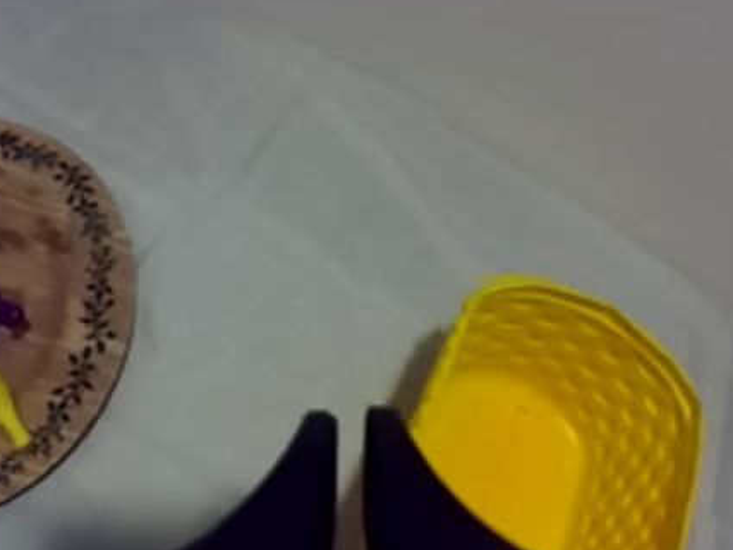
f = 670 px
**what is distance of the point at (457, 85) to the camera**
557 millimeters

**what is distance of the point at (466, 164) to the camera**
559 millimeters

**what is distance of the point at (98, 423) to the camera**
373 millimeters

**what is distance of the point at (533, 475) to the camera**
432 millimeters

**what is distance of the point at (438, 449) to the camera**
424 millimeters

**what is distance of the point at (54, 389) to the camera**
365 millimeters

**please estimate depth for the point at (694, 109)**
482 millimeters

